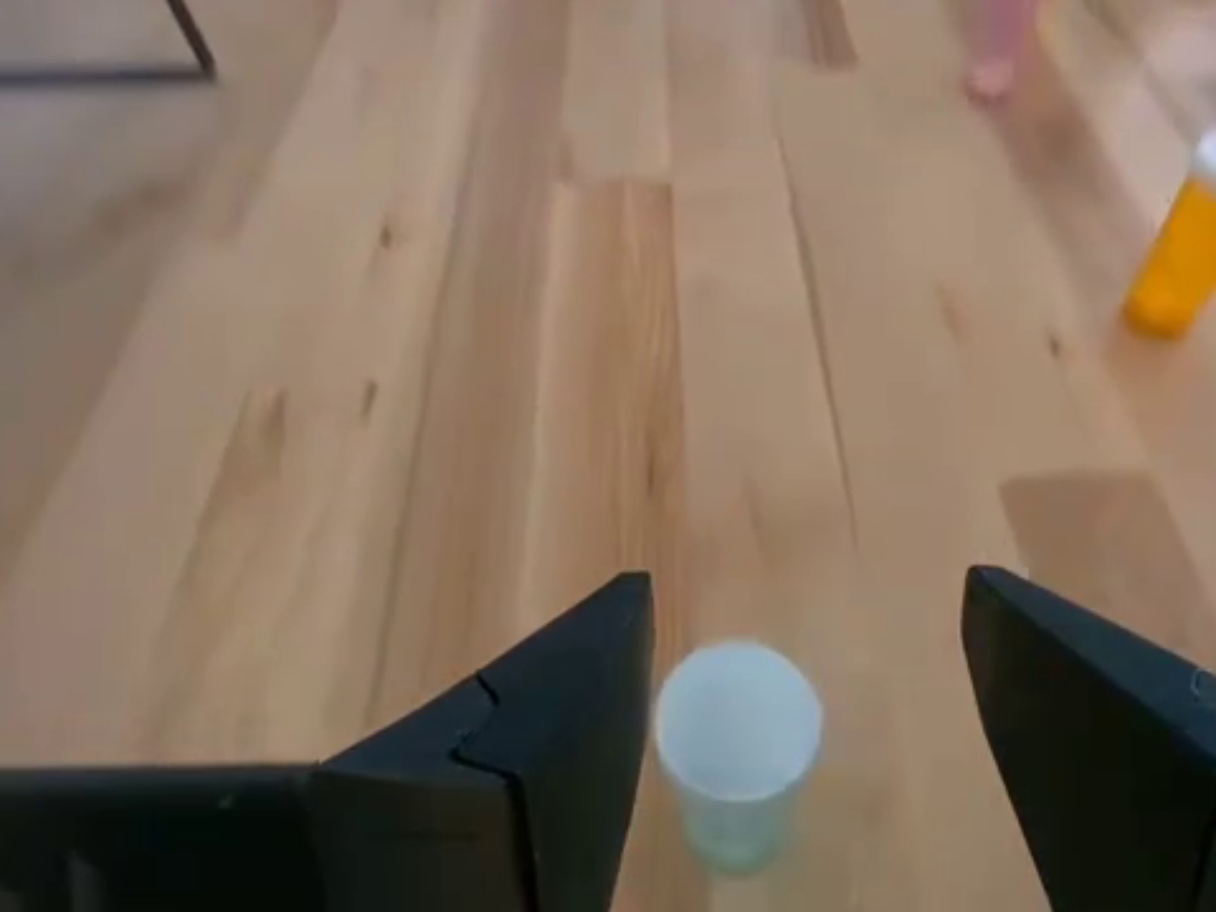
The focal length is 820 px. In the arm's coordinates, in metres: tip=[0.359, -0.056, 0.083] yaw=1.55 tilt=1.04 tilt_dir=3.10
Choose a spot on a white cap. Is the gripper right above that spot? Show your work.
White cap: at (738, 748)
Where the gripper would land: (790, 701)
Gap right in the picture ~ -0.009 m
Gap up in the picture ~ -0.008 m
Picture right, in the arm's axes = (cos(yaw), sin(yaw)) = (cos(1.55), sin(1.55)) = (0.021, 1.000)
Picture up, in the arm's axes = (-sin(yaw), cos(yaw)) = (-1.000, 0.021)
Move = gap right * picture right + gap up * picture up = -0.009 * (0.021, 1.000) + (-0.008) * (-1.000, 0.021) = (0.008, -0.009) m
Target = tip + move = (0.359, -0.056) + (0.008, -0.009) = (0.367, -0.065) m
Distance to move = sqrt(0.008**2 + (-0.009)**2) = 0.012 m
Lined up (within 0.02 m)? 0.012 < 0.02, so yes
